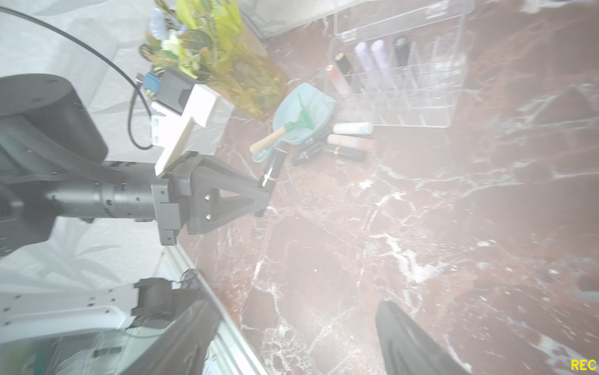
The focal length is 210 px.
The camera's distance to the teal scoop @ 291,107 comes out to 515 mm.
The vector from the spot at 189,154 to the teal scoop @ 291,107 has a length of 324 mm.
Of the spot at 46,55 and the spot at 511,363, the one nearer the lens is the spot at 511,363.
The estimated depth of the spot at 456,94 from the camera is 297 mm.
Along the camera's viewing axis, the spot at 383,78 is 346 mm out.
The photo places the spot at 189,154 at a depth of 253 mm.
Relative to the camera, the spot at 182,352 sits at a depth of 73 mm.
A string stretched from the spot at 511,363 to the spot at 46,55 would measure 926 mm.
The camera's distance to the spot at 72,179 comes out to 196 mm.
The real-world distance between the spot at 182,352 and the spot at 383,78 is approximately 398 mm.
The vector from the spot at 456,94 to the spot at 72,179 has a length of 464 mm.
